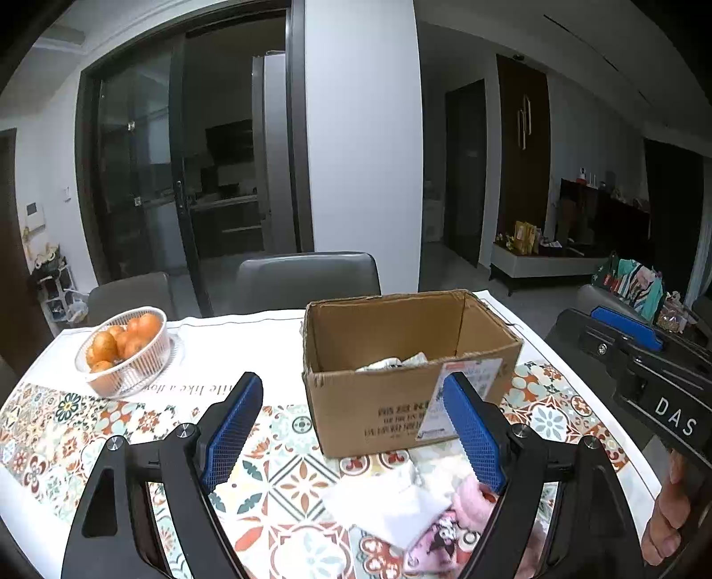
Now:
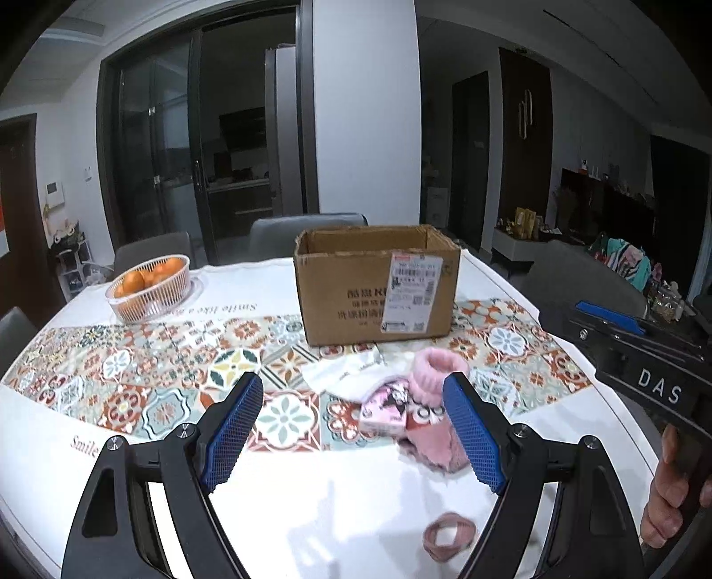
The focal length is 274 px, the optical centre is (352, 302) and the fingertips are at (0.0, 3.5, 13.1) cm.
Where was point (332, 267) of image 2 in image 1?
[360, 385]
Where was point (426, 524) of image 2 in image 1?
out of view
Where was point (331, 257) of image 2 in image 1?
[358, 375]
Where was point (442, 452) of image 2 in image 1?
out of view
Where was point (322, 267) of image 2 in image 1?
[346, 386]
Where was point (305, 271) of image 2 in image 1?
[320, 393]
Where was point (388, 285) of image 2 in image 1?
[432, 397]
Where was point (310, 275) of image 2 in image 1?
[329, 397]
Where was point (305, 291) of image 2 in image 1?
[321, 413]
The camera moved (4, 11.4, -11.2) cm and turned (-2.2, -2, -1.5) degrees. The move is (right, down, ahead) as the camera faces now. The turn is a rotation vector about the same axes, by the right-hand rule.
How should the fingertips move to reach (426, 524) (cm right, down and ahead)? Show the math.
In image 1: out of view, so can't triangulate
Estimated depth ≈ 18.9 cm
Right of the camera ≈ 7.0 cm
Down from the camera ≈ 21.0 cm
From the fingertips = (right, down, depth) - fingertips = (7.0, 21.0, 18.9) - (0.0, 3.5, 13.1) = (7.0, 17.5, 5.8) cm
Would the fingertips close on that exact spot? no
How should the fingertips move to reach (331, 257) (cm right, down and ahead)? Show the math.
In image 1: (358, 375)
Lens distortion: small
Without the rotation = (358, 375) rotated by (2.2, 2, 1.5) degrees = (366, 364)
Disparity in y = 364 - 257 = 107 px
Pixels from centre = 364 - 302 = 62 px
Depth = (focal length · move down - pixels from centre · move ahead) / disparity = (274 · 11.4 - 62 · (-11.2)) / 107 = (3123.6 - (-694.4)) / 107 = 3818 / 107 = 35.7 cm
Right of the camera = (x - centre x) · depth / focal length = (331 - 352) · 35.7 / 274 = -2.7 cm
Down from the camera = (y - centre y) · depth / focal length = (257 - 302) · 35.7 / 274 = -5.9 cm
From the fingertips = (right, down, depth) - fingertips = (-2.7, -5.9, 35.7) - (0.0, 3.5, 13.1) = (-2.7, -9.4, 22.6) cm
Would the fingertips close on that exact spot? no
